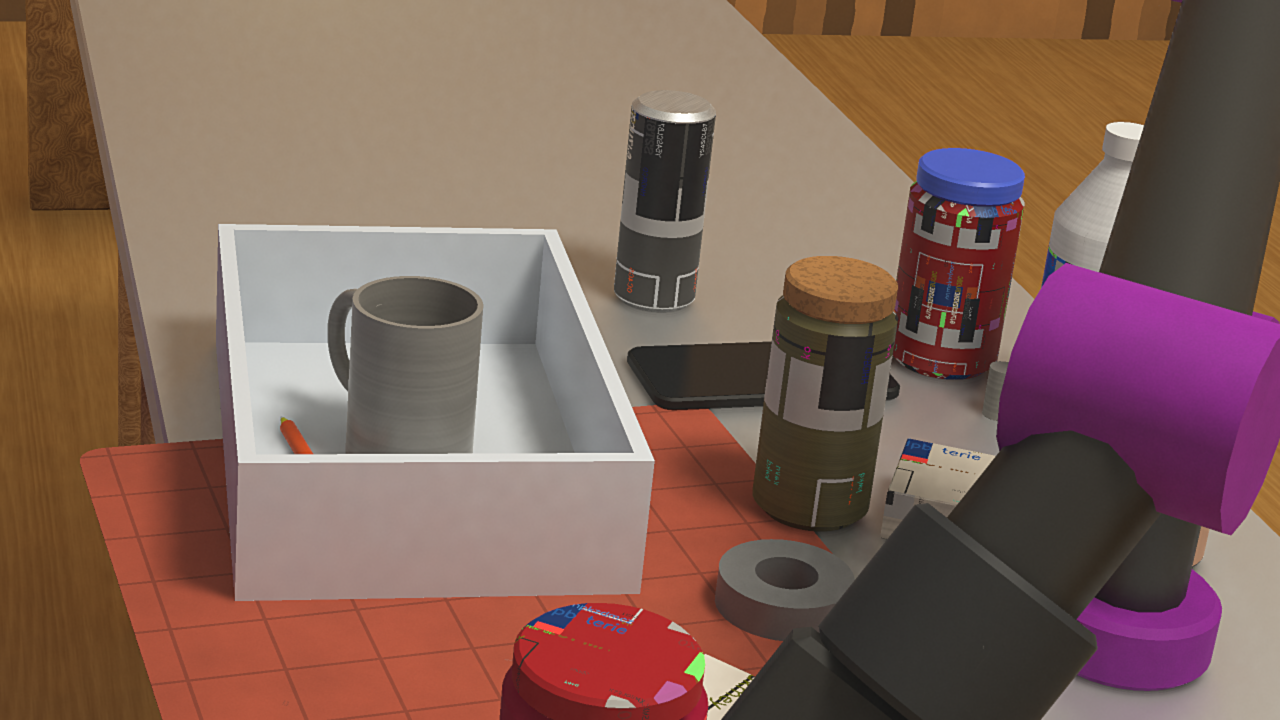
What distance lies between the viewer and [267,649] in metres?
1.089

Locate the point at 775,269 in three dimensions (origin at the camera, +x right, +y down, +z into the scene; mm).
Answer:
(92, -61, 1579)

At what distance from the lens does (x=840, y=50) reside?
168.52 inches

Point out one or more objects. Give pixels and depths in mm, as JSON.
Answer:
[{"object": "mug", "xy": [408, 365], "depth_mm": 1214}, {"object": "can", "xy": [664, 200], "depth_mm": 1458}]

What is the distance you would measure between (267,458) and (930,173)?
1.593ft

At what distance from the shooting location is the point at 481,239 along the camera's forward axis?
138.7cm

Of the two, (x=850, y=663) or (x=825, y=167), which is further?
(x=825, y=167)

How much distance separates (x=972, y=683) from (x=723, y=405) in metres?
0.662

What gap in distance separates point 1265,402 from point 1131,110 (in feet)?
11.438

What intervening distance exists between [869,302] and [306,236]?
0.360 metres

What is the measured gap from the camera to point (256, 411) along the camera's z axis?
1.305 m

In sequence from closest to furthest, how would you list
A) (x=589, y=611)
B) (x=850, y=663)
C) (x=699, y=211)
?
(x=850, y=663) < (x=589, y=611) < (x=699, y=211)

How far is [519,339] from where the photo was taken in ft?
4.658

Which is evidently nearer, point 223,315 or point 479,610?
point 479,610

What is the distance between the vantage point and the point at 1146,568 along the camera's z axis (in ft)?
3.672

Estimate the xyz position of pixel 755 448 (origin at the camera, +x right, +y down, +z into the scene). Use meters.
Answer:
(0.066, 0.050, 1.330)

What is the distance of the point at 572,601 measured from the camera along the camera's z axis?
45.49 inches

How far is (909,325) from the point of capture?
1434 mm
